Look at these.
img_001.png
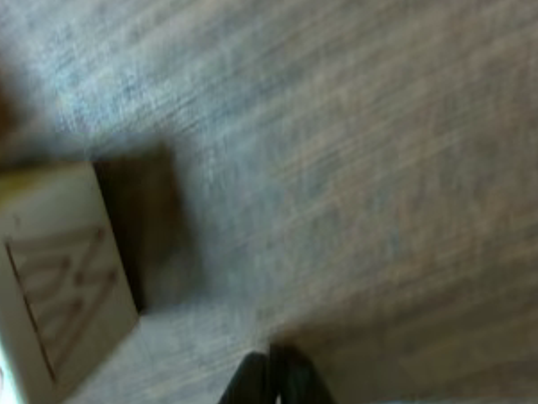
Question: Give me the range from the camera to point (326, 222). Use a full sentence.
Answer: Seen from the camera, point (326, 222) lies at a depth of 8.8 centimeters.

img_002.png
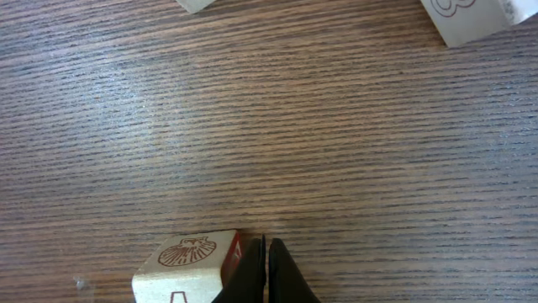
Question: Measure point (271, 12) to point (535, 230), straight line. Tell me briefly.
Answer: The Euclidean distance from point (271, 12) to point (535, 230) measures 12.8 centimeters.

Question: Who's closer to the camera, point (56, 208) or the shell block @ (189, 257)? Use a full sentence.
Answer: Looking at point (56, 208) and the shell block @ (189, 257), what sits nearer the lens is the shell block @ (189, 257).

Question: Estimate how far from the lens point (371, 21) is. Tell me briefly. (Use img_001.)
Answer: From the lens, point (371, 21) is about 7.6 centimeters away.

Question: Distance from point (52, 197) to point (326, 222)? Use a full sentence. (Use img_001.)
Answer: The direct distance between point (326, 222) and point (52, 197) works out to 4.0 centimeters.

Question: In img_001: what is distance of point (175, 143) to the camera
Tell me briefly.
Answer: Looking through the camera, point (175, 143) is about 9.1 centimeters away.

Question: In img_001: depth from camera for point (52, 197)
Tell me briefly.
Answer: The range from the camera to point (52, 197) is 8.5 centimeters.

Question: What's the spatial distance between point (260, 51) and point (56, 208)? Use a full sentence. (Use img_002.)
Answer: The actual distance between point (260, 51) and point (56, 208) is close to 11.2 centimeters.

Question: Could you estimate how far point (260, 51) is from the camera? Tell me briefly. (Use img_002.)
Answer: The picture puts point (260, 51) at a depth of 9.9 centimeters.

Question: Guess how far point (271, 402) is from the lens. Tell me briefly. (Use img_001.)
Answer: Point (271, 402) is at a depth of 8.4 centimeters.

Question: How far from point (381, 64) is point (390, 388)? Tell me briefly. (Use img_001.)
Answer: Straight-line distance, point (390, 388) to point (381, 64): 5.1 centimeters.

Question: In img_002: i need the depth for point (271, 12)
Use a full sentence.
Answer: Relative to the camera, point (271, 12) sits at a depth of 9.7 centimeters.

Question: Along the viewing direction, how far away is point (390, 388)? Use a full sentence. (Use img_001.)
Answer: From where the picture was taken, point (390, 388) is about 9.4 centimeters away.

